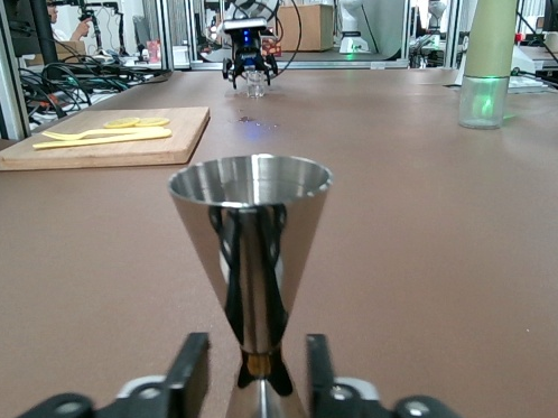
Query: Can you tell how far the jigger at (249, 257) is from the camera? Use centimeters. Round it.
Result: It's about 11 centimeters away.
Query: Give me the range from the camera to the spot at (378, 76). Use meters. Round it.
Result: I'd say 1.52 meters.
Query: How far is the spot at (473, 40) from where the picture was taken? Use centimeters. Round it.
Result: Its depth is about 69 centimeters.
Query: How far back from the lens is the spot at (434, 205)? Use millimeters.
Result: Looks like 408 millimeters.
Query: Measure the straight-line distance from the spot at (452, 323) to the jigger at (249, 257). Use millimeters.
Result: Estimated: 177 millimeters.
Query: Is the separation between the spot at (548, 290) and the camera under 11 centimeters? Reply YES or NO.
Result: NO
